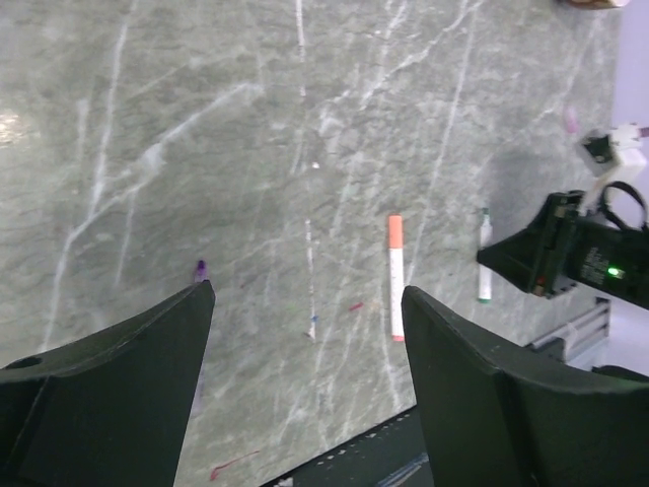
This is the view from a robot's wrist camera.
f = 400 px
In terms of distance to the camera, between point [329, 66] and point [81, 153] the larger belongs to point [329, 66].
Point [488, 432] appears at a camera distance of 7.1cm.
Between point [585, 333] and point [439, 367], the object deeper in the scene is point [585, 333].
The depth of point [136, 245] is 24.3cm.
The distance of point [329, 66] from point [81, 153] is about 18.8cm.
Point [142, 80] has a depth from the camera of 23.4cm.
